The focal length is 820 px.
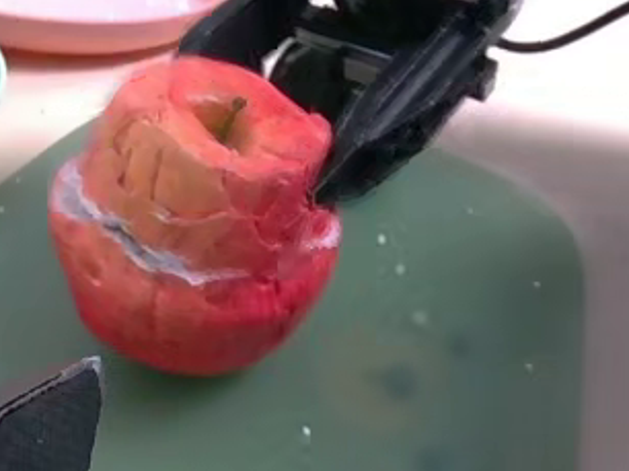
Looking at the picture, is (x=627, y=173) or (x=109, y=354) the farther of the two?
(x=627, y=173)

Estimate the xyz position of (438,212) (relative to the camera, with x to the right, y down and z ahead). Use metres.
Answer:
(0.049, -0.008, 0.319)

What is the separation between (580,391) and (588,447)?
0.076ft

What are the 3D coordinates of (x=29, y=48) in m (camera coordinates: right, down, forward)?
(-0.131, -0.086, 0.383)

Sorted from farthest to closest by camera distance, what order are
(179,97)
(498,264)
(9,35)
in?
(9,35) → (498,264) → (179,97)

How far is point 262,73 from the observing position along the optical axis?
269 millimetres

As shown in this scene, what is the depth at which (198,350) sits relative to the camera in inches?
7.92

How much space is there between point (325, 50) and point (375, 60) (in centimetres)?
1.9

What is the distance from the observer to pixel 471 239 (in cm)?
30.8

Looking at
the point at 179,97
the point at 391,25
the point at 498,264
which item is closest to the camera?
the point at 179,97

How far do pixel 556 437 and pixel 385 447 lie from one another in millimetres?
52

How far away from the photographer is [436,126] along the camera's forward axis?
0.227 m

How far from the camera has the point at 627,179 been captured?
14.60 inches

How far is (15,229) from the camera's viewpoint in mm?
272

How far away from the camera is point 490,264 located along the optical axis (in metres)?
0.297

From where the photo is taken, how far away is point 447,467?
0.701 ft

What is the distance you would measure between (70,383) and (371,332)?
0.170m

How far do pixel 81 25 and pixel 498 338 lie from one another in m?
0.242

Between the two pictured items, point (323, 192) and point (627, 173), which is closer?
point (323, 192)

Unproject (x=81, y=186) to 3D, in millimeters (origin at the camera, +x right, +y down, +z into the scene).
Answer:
(-57, -12, 202)

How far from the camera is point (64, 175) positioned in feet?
0.687

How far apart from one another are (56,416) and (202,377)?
0.141 metres

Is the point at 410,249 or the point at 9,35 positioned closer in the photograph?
the point at 410,249
